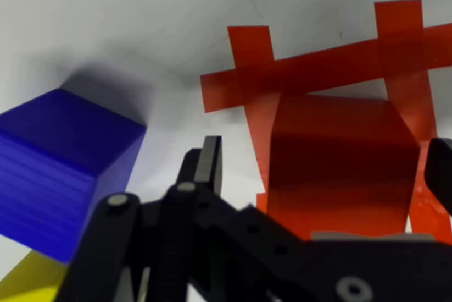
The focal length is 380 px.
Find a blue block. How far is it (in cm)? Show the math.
Position in the image: (58, 147)
Opposite edges: (15, 240), (79, 97)
Size in pixels = sqrt((79 - 15)^2 + (240 - 97)^2) = 157 px
True size ≈ 6.8 cm
Distance from the camera = focal length * true size / size in pixels = 380 * 6.8 / 157 = 16.5 cm
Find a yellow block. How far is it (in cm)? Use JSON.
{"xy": [31, 281], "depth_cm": 17.7}
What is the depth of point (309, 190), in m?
0.13
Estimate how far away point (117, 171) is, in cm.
16.9
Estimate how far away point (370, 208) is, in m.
0.13
